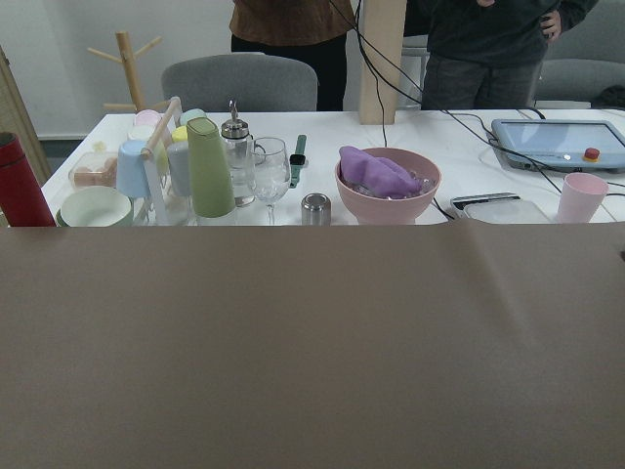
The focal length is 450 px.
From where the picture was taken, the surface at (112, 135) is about 118.7 cm away.
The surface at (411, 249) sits 65.5 cm from the camera.
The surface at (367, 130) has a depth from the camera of 121.0 cm.
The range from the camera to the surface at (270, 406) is 46.2 cm.
